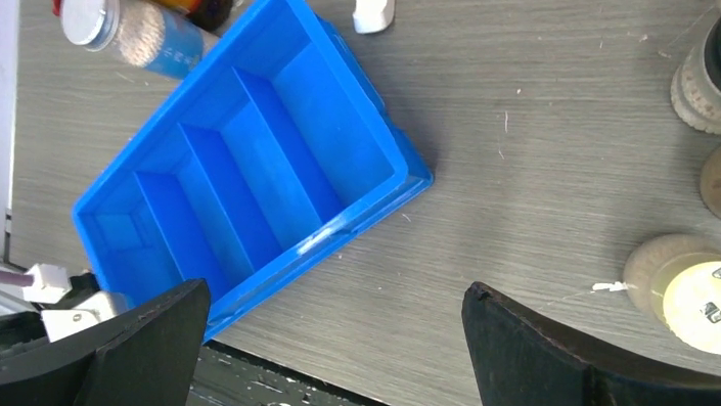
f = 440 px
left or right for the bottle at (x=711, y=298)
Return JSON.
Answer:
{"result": "right"}
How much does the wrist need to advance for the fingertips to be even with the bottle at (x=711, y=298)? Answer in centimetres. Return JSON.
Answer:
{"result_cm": 3.1}
